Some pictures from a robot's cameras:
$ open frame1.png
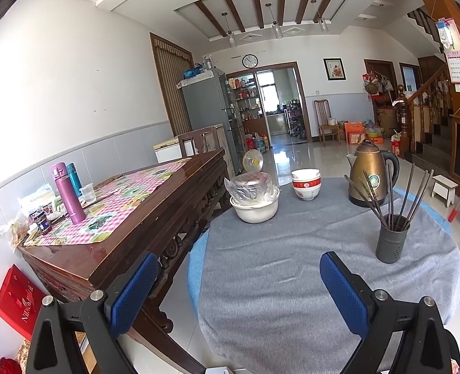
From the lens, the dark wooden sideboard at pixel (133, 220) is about forty-five centimetres away.
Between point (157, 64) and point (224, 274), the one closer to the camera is point (224, 274).
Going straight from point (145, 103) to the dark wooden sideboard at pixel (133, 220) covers two hundred three centimetres.
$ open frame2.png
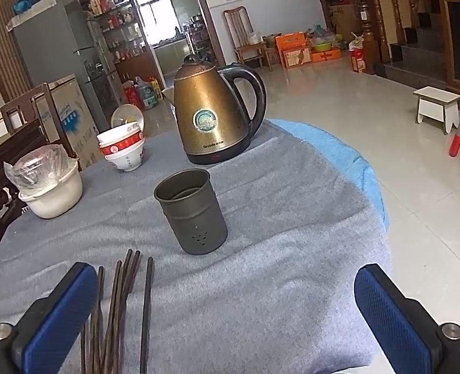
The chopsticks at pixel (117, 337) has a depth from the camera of thirty-two centimetres.
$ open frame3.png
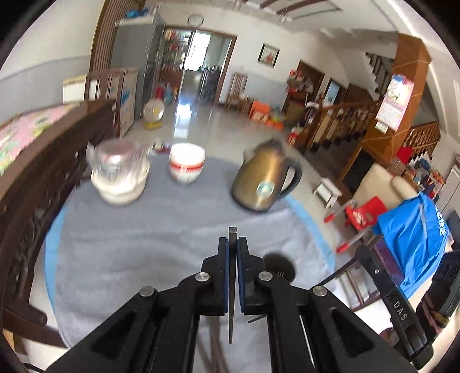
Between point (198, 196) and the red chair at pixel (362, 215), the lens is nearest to point (198, 196).
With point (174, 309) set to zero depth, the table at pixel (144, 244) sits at thirty-two centimetres.
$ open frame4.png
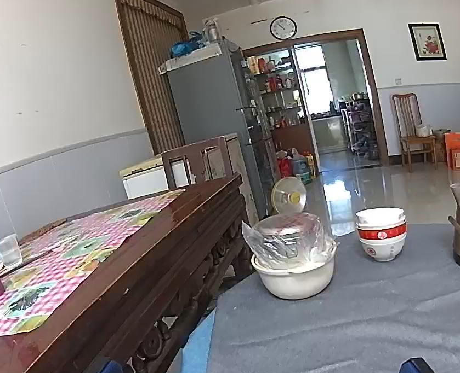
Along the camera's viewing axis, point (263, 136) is three hundred seventy-six centimetres out.
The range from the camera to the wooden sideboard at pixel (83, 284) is forty-eight centimetres.
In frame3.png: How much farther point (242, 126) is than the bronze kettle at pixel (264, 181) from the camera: two hundred seventy-six centimetres.
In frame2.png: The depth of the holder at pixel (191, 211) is thirty-nine centimetres.
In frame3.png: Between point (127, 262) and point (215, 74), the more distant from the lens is point (215, 74).
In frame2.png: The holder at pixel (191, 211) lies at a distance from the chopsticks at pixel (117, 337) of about nineteen centimetres.
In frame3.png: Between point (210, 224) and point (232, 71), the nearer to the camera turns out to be point (210, 224).
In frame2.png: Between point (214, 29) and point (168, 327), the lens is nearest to point (168, 327).
